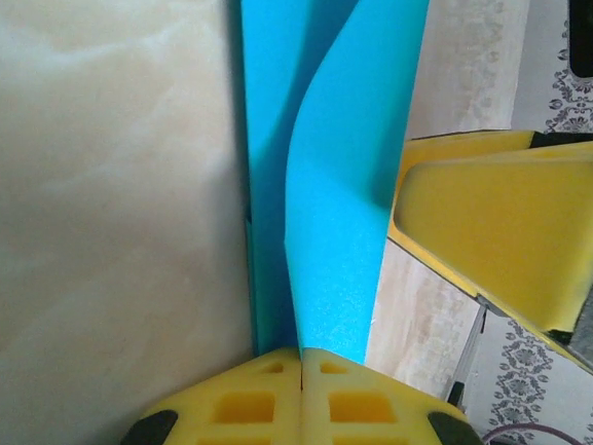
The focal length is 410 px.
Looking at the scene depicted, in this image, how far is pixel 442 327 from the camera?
311 millimetres

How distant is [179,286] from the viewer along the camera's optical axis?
0.07m

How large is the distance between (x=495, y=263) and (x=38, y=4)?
82 mm

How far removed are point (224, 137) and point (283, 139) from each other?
0.040 ft

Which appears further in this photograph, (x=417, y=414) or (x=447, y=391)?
(x=447, y=391)

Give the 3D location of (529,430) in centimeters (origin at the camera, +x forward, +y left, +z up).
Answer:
(64.3, -37.6, -33.4)

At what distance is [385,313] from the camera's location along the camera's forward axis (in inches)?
6.95

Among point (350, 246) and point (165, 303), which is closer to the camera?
point (165, 303)

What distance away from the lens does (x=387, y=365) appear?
195 mm

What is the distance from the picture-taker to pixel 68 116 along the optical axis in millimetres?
48

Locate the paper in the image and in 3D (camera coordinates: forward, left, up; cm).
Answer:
(331,208), at (9.1, -0.8, 0.3)

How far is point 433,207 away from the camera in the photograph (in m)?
0.08

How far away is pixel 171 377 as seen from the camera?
7.1 cm

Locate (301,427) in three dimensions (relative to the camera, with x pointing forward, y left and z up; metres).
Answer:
(0.061, -0.001, -0.031)

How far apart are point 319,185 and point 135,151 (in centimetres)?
4.1

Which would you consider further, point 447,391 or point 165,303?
point 447,391

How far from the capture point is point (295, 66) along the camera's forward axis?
7.6 cm
